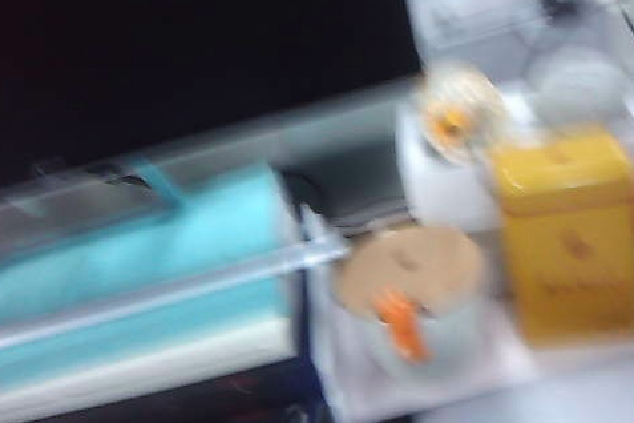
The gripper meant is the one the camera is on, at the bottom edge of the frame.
Teleop check — nudging the hand 600 mm forward, would it still be short of the yellow tin at (566, 234)? Yes or no?
No
In which direction and by how much should the end effector translate sideways to align with the yellow tin at (566, 234)? A rough figure will do.
Should be 129 mm to the right.
